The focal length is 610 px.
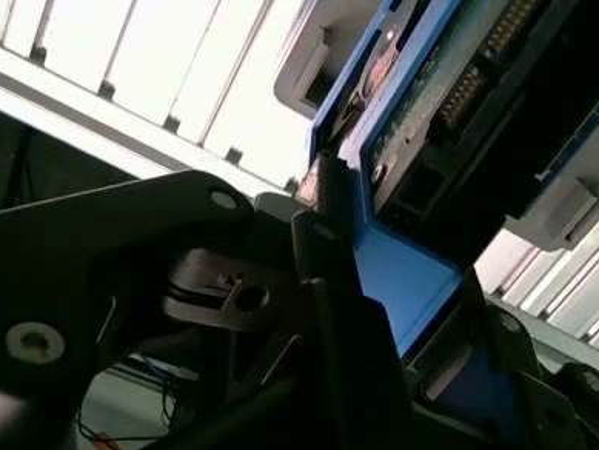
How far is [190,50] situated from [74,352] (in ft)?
0.98

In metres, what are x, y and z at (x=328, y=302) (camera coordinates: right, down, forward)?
(0.005, 0.012, 0.092)

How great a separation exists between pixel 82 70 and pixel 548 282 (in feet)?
1.05

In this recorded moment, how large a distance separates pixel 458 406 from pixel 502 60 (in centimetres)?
6.5

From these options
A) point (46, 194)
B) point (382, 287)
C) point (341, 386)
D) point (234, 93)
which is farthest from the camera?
point (46, 194)

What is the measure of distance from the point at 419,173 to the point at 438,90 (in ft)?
0.06

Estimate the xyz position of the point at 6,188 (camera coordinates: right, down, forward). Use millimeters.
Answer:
(-603, -73, 1303)

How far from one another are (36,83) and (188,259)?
11.85 inches

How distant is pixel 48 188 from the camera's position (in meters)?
1.30

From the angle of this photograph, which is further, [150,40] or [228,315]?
[150,40]

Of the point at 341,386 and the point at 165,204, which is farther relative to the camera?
the point at 165,204

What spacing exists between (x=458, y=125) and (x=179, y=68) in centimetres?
26.1

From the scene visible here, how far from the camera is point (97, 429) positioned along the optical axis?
1.44 m

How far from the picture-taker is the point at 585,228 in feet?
1.15

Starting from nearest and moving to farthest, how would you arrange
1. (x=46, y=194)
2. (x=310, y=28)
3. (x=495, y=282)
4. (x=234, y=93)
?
(x=310, y=28) → (x=234, y=93) → (x=495, y=282) → (x=46, y=194)

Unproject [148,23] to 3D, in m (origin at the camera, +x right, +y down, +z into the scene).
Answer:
(-0.081, -0.108, 0.341)

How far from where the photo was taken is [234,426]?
73 mm

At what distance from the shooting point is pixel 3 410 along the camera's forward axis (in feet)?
0.21

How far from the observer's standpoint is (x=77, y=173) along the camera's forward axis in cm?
127.8

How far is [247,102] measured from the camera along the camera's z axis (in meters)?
0.36

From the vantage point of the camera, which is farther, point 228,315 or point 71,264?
point 228,315

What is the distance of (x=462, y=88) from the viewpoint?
0.12m

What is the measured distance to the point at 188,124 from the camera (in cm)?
36.6
